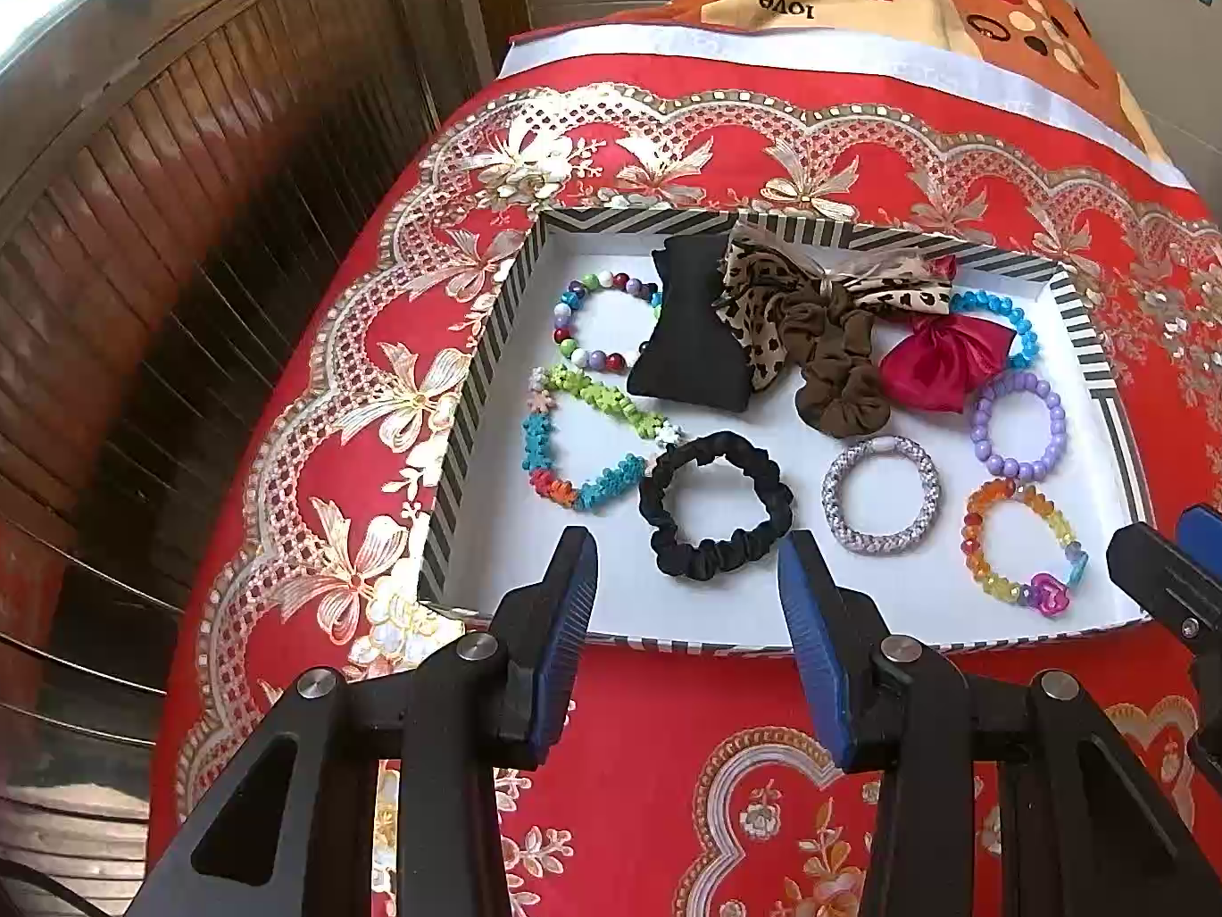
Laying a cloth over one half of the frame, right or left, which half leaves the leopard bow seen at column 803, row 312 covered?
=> right
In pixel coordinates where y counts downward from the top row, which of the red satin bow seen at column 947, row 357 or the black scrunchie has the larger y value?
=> the black scrunchie
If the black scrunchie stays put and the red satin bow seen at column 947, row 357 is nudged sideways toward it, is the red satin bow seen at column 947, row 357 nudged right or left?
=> left
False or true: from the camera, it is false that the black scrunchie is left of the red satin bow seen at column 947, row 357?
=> false
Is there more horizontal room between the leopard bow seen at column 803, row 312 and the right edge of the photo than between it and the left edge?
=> no
